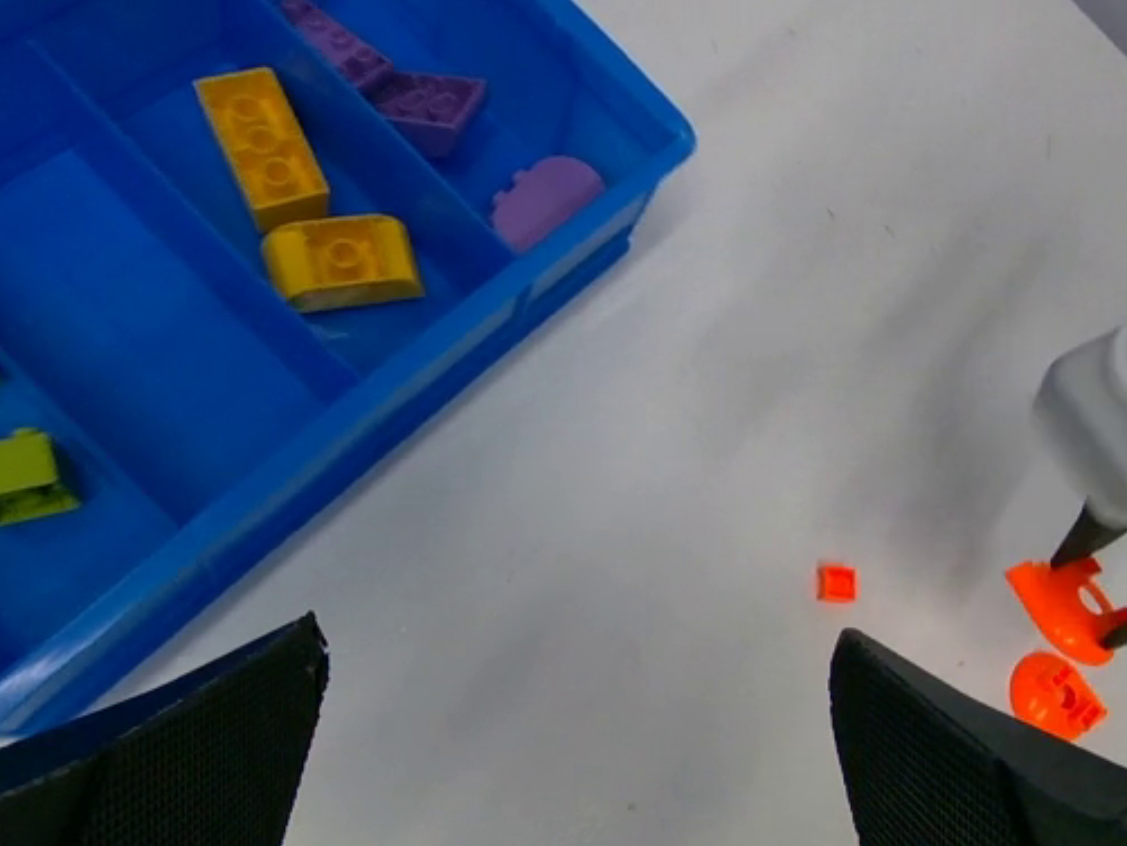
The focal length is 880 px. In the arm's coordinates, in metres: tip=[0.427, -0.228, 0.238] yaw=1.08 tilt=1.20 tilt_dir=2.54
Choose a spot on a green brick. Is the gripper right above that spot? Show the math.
Green brick: at (3, 480)
Where the gripper would land: (446, 737)
Gap right in the image ≈ -0.160 m
Gap up in the image ≈ 0.078 m
Image right, in the arm's axes = (cos(yaw), sin(yaw)) = (cos(1.08), sin(1.08)) = (0.471, 0.882)
Image up, in the arm's axes = (-sin(yaw), cos(yaw)) = (-0.882, 0.471)
Move = gap right · image right + gap up · image up = -0.160 · (0.471, 0.882) + 0.078 · (-0.882, 0.471) = (-0.144, -0.104) m
Goal = tip + move = (0.427, -0.228) + (-0.144, -0.104) = (0.283, -0.332) m
Length of the move = √((-0.144)² + (-0.104)²) = 0.178 m
Lined up (within 0.02 m)? 0.178 ≥ 0.02, so no
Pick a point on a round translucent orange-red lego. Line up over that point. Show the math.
Round translucent orange-red lego: at (1051, 698)
Where the gripper would land: (446, 737)
Gap right in the image ≈ 0.293 m
Gap up in the image ≈ 0.026 m
Image right, in the arm's axes = (cos(yaw), sin(yaw)) = (cos(1.08), sin(1.08)) = (0.471, 0.882)
Image up, in the arm's axes = (-sin(yaw), cos(yaw)) = (-0.882, 0.471)
Move = gap right · image right + gap up · image up = 0.293 · (0.471, 0.882) + 0.026 · (-0.882, 0.471) = (0.115, 0.271) m
Goal = tip + move = (0.427, -0.228) + (0.115, 0.271) = (0.542, 0.043) m
Length of the move = √(0.115² + 0.271²) = 0.294 m
Lined up before moving (within 0.02 m)? 0.294 ≥ 0.02, so no
